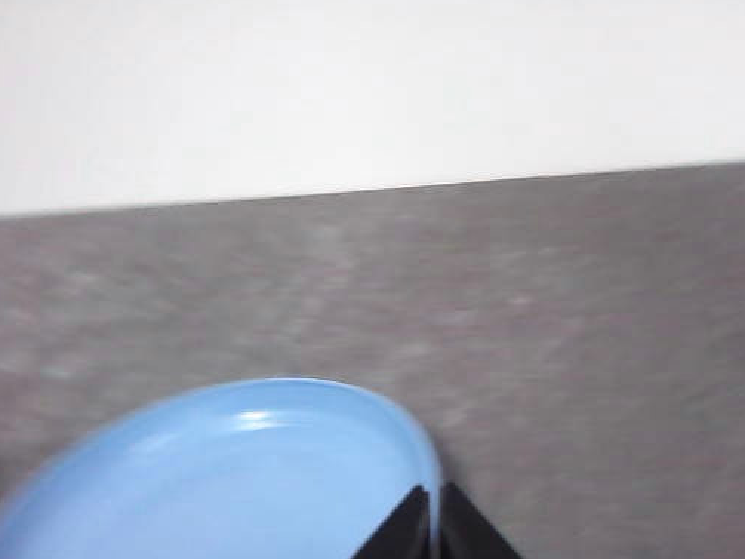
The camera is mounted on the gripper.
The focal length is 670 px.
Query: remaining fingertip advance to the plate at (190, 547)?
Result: Around 5.8 inches
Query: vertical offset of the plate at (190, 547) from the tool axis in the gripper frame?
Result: Down by 4.9 inches
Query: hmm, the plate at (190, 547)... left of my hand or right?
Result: Left
